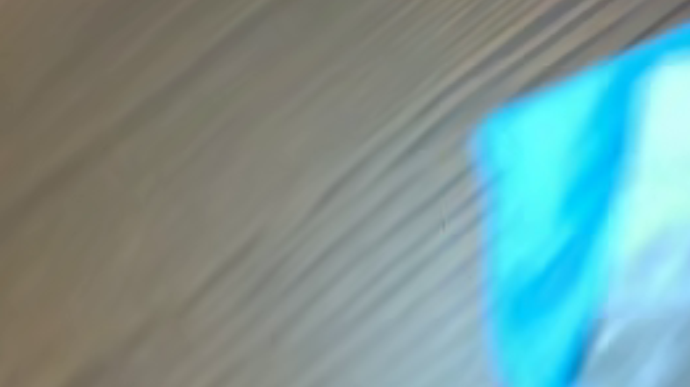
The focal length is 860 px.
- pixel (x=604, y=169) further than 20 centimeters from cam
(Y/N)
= Y
